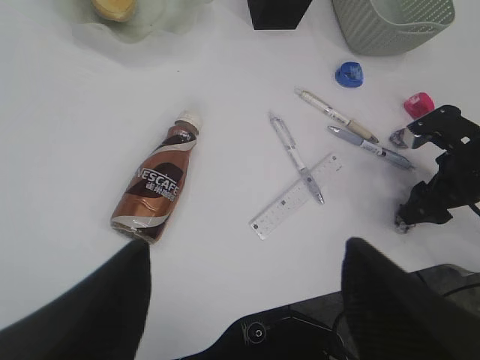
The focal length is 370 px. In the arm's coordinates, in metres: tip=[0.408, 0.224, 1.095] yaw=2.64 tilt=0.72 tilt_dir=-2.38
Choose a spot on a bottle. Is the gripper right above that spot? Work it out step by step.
Bottle: pixel (148, 200)
Where the gripper would land: (168, 278)
Error right in the image ≈ -0.031 m
Error up in the image ≈ 0.079 m
Image right, in the arm's axes = (cos(yaw), sin(yaw)) = (cos(2.64), sin(2.64)) = (-0.877, 0.481)
Image up, in the arm's axes = (-sin(yaw), cos(yaw)) = (-0.481, -0.877)
Move = error right × image right + error up × image up = -0.031 × (-0.877, 0.481) + 0.079 × (-0.481, -0.877) = (-0.011, -0.084) m
Goal = tip + move = (0.408, 0.224) + (-0.011, -0.084) = (0.397, 0.140) m
Distance to move = √((-0.011)² + (-0.084)²) = 0.085 m
Lined up (within 0.02 m)? 0.085 ≥ 0.02, so no
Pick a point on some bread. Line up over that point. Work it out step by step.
Bread: pixel (118, 15)
Where the gripper would land: (168, 278)
Error right in the image ≈ -0.087 m
Error up in the image ≈ 0.318 m
Image right, in the arm's axes = (cos(yaw), sin(yaw)) = (cos(2.64), sin(2.64)) = (-0.877, 0.481)
Image up, in the arm's axes = (-sin(yaw), cos(yaw)) = (-0.481, -0.877)
Move = error right × image right + error up × image up = -0.087 × (-0.877, 0.481) + 0.318 × (-0.481, -0.877) = (-0.077, -0.321) m
Goal = tip + move = (0.408, 0.224) + (-0.077, -0.321) = (0.331, -0.097) m
Distance to move = √((-0.077)² + (-0.321)²) = 0.330 m
Already lined up (within 0.02 m)? 0.330 ≥ 0.02, so no
